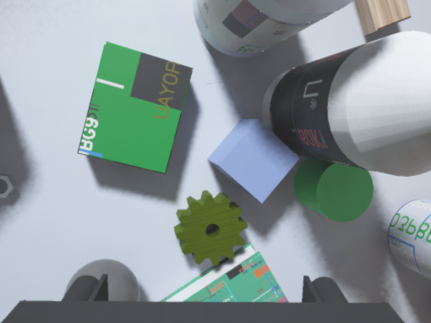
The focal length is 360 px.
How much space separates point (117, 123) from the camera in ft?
0.660

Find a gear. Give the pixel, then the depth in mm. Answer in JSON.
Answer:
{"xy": [214, 237], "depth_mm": 230}

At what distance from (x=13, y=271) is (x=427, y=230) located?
26.4 cm

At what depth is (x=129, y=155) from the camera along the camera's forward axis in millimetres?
205

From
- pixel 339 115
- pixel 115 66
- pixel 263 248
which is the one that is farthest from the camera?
pixel 263 248

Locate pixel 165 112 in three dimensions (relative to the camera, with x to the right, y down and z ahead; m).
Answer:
(-0.029, -0.028, 0.206)

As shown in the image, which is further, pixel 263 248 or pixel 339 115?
pixel 263 248

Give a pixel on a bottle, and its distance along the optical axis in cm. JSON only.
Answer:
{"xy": [381, 105], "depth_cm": 13.5}

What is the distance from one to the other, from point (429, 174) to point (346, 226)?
3.08 inches

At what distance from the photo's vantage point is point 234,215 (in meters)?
0.230

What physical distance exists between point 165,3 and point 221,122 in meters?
0.082

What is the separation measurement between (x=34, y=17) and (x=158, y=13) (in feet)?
0.236

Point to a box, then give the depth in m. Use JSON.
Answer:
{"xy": [134, 108], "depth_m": 0.202}

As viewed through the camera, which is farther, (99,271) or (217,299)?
(217,299)

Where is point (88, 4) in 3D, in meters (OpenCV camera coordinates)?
(-0.076, -0.093, 0.213)

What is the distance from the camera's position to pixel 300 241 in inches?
10.24

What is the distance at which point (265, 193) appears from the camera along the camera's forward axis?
0.698 ft

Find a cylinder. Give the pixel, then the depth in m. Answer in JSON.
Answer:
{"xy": [334, 189], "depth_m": 0.225}

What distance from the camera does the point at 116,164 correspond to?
0.745ft

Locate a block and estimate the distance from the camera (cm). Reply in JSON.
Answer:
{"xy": [253, 158], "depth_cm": 20.9}

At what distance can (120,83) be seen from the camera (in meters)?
0.199

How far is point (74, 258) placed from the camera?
22.8 cm
